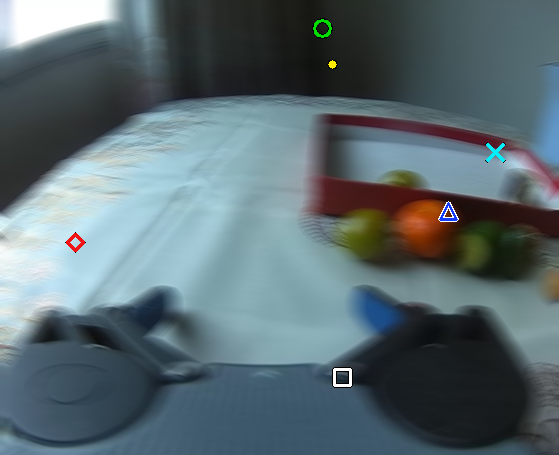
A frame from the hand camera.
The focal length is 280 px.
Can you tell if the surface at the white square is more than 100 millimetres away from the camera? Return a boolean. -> False
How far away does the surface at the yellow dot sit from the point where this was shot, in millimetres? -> 1136
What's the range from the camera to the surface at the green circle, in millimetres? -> 1054
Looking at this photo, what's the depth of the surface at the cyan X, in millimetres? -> 316
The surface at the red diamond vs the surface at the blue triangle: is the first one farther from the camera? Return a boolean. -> True
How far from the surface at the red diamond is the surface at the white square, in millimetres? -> 245
